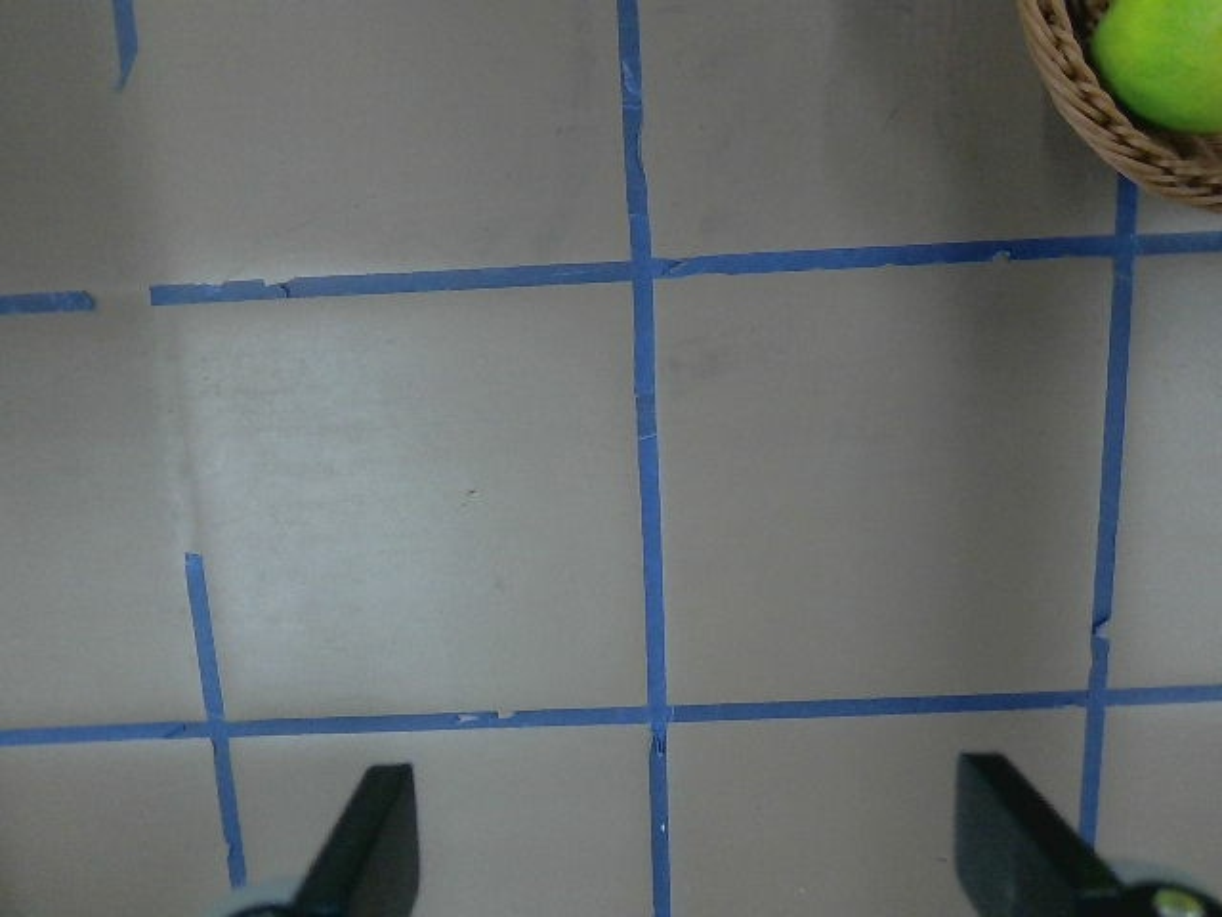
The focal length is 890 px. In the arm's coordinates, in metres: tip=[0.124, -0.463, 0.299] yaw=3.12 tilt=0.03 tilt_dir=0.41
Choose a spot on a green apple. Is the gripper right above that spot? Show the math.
Green apple: at (1156, 48)
Where the gripper would land: (655, 497)
Error right in the image ≈ 0.202 m
Error up in the image ≈ 0.190 m
Image right, in the arm's axes = (cos(yaw), sin(yaw)) = (cos(3.12), sin(3.12)) = (-1.000, 0.022)
Image up, in the arm's axes = (-sin(yaw), cos(yaw)) = (-0.022, -1.000)
Move = error right * image right + error up * image up = 0.202 * (-1.000, 0.022) + 0.190 * (-0.022, -1.000) = (-0.206, -0.186) m
Goal = tip + move = (0.124, -0.463) + (-0.206, -0.186) = (-0.082, -0.649) m
Length of the move = sqrt((-0.206)^2 + (-0.186)^2) = 0.278 m
Lined up (within 0.02 m)? 0.278 >= 0.02, so no
